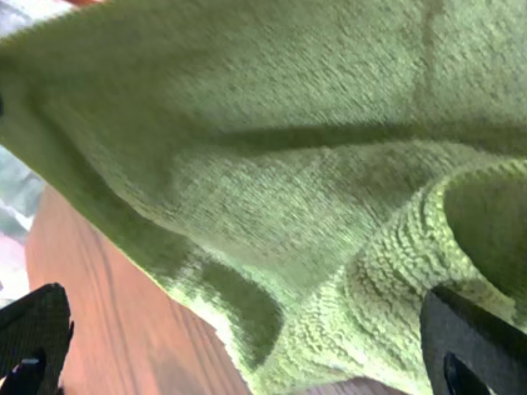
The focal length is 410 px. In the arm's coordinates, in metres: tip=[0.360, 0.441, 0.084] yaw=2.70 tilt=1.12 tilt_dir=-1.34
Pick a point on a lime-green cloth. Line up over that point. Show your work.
Lime-green cloth: pixel (334, 121)
Spot straight below the gripper: (324, 317)
Error right in the image ≈ 0.001 m
Error up in the image ≈ 0.063 m
Image right, in the arm's axes = (cos(yaw), sin(yaw)) = (cos(2.70), sin(2.70)) = (-0.904, 0.427)
Image up, in the arm's axes = (-sin(yaw), cos(yaw)) = (-0.427, -0.904)
Move = error right · image right + error up · image up = 0.001 · (-0.904, 0.427) + 0.063 · (-0.427, -0.904) = (-0.028, -0.057) m
Goal = tip + move = (0.360, 0.441) + (-0.028, -0.057) = (0.332, 0.384) m
Length of the move = √((-0.028)² + (-0.057)²) = 0.064 m
Already lined up (within 0.02 m)? 0.064 ≥ 0.02, so no
